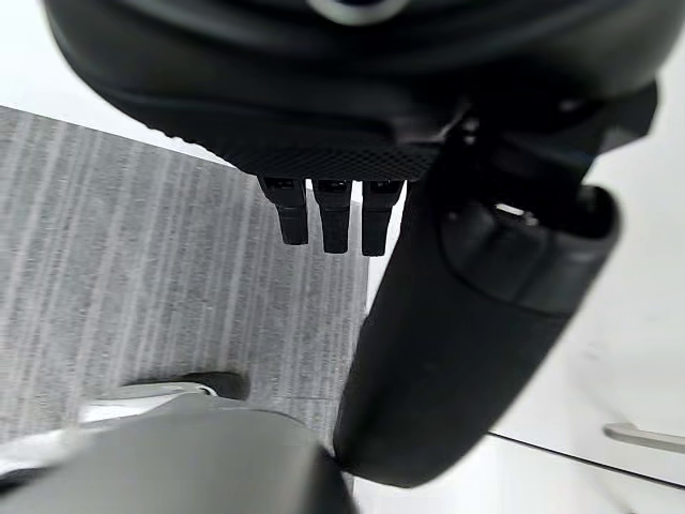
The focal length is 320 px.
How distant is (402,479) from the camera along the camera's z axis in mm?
80

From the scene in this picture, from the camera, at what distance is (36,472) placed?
0.258 ft

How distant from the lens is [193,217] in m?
0.60

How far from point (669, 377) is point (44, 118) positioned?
896 millimetres

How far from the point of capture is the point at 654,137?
0.815 ft

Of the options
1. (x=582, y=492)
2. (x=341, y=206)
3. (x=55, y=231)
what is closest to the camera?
(x=341, y=206)

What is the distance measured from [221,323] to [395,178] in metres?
0.58

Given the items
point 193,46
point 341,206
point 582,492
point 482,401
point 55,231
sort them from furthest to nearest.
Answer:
point 55,231 → point 582,492 → point 341,206 → point 482,401 → point 193,46

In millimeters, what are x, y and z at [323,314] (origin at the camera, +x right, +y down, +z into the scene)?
(-70, 90, 659)

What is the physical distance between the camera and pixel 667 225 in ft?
0.76

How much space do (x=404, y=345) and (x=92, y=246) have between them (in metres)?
0.66

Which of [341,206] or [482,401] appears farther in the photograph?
[341,206]

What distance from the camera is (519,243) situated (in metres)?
0.05

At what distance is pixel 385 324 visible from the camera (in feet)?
0.20

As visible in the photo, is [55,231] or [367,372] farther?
[55,231]

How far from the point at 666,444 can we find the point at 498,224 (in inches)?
10.38

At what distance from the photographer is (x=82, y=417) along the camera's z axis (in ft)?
1.59

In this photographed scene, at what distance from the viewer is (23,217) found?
508 millimetres

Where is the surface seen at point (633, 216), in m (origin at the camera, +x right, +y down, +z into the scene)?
(0.218, -0.042, 0.254)

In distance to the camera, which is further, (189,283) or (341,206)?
(189,283)

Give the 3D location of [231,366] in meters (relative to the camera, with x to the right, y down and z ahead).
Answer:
(-0.227, 0.174, 0.576)

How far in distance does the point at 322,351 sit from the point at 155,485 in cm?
58.0

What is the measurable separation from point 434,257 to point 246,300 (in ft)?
1.98
